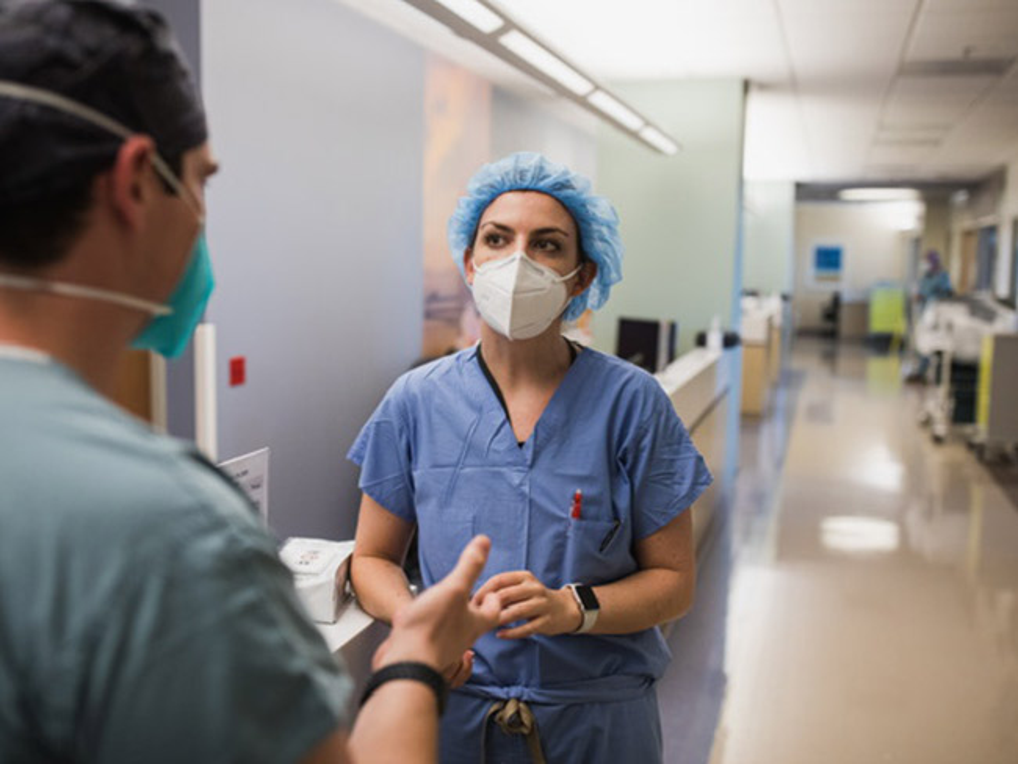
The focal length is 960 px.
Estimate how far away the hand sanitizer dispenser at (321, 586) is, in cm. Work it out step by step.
Edge pixels: (319, 538), (319, 624)
True size: about 14.3 cm
Size in pixels = 624 - 538 = 86 px
Depth = focal length * true size / size in pixels = 960 * 14.3 / 86 = 159.6 cm
